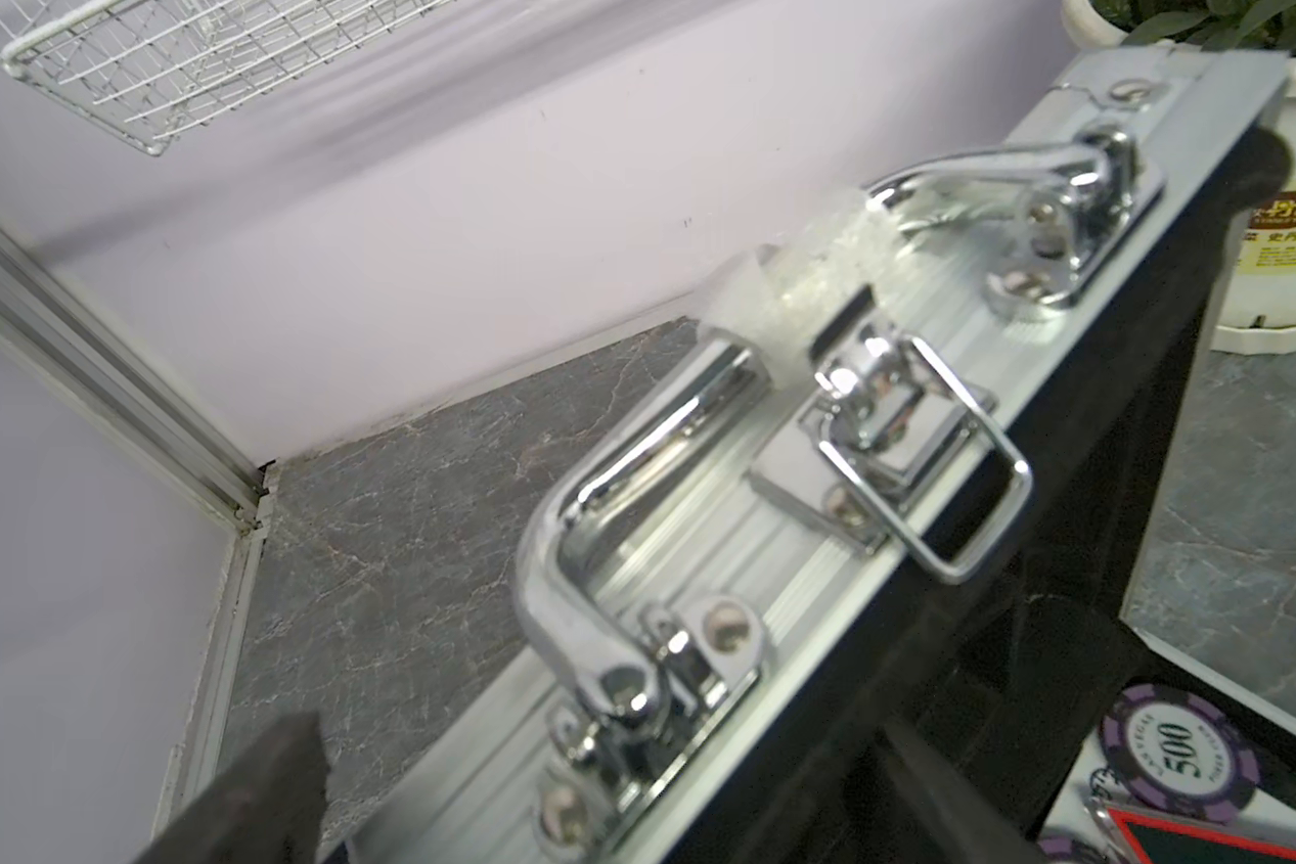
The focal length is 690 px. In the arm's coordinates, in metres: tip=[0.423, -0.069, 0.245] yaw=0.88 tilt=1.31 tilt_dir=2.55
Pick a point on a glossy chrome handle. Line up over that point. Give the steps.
Glossy chrome handle: pixel (638, 463)
Spot straight below the gripper: (570, 753)
Offset right in the picture ≈ 0.020 m
Offset up in the picture ≈ 0.019 m
Picture right, in the arm's axes = (cos(yaw), sin(yaw)) = (cos(0.88), sin(0.88)) = (0.637, 0.771)
Picture up, in the arm's axes = (-sin(yaw), cos(yaw)) = (-0.771, 0.637)
Move = offset right * picture right + offset up * picture up = 0.020 * (0.637, 0.771) + 0.019 * (-0.771, 0.637) = (-0.002, 0.028) m
Target = tip + move = (0.423, -0.069) + (-0.002, 0.028) = (0.421, -0.041) m
Length of the move = sqrt((-0.002)^2 + 0.028^2) = 0.028 m
Lined up already (within 0.02 m)? 0.028 >= 0.02, so no
